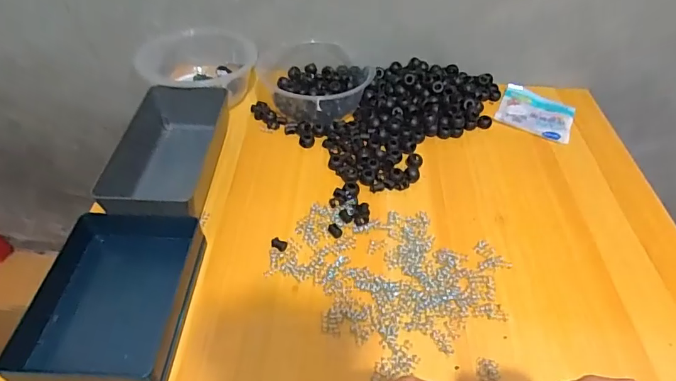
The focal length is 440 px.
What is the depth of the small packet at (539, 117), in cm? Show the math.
Edge pixels: (500, 101), (571, 126)
Physical size ≈ 10.1 cm
Size in the image = √((571 − 500)² + (126 − 101)²) = 75 px
Distance = focal length × physical size / size in the image = 440 × 10.1 / 75 = 59.3 cm
